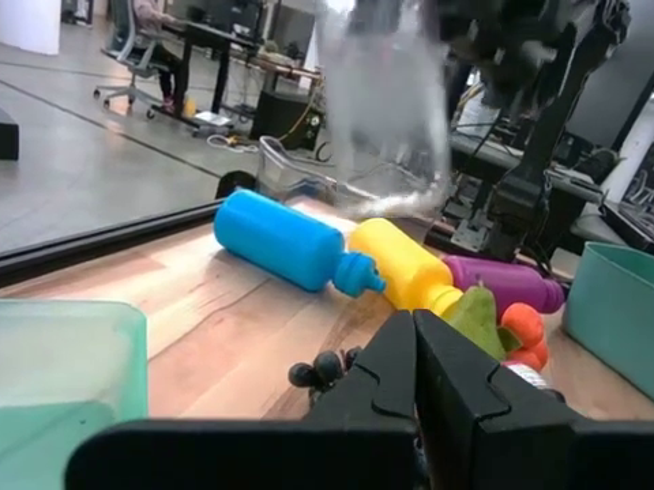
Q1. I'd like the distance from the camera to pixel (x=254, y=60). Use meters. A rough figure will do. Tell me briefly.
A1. Relative to the camera, pixel (x=254, y=60) sits at a depth of 4.55 m.

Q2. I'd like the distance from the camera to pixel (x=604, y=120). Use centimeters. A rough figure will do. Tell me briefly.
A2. Seen from the camera, pixel (x=604, y=120) lies at a depth of 99 cm.

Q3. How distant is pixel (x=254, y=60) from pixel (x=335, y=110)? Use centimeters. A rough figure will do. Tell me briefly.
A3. Pixel (x=335, y=110) and pixel (x=254, y=60) are 471 cm apart.

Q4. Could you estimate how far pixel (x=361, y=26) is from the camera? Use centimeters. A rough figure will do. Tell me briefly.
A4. Along the camera's viewing axis, pixel (x=361, y=26) is 25 cm out.

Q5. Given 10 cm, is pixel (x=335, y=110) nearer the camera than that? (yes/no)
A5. No.

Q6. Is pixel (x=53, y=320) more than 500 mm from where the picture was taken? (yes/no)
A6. No.

